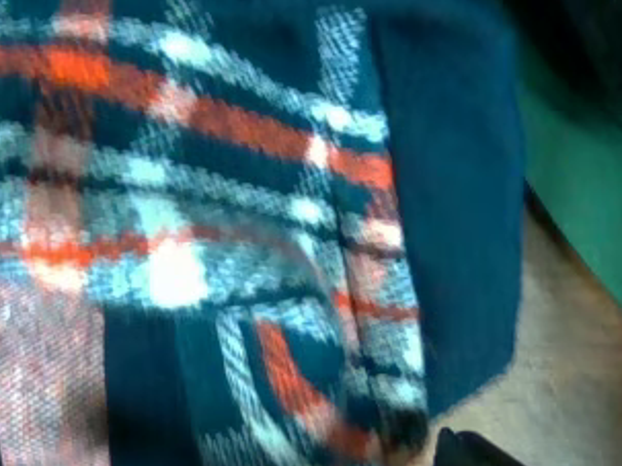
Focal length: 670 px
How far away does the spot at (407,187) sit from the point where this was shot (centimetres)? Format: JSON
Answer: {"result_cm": 10.4}
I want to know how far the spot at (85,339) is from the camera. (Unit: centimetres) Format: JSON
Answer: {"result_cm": 11.9}
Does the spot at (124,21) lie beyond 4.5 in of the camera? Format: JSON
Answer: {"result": false}
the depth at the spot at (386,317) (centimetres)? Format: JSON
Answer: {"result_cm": 10.5}
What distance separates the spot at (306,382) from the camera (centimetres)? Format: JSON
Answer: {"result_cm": 10.4}
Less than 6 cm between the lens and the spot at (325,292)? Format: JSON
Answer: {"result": false}
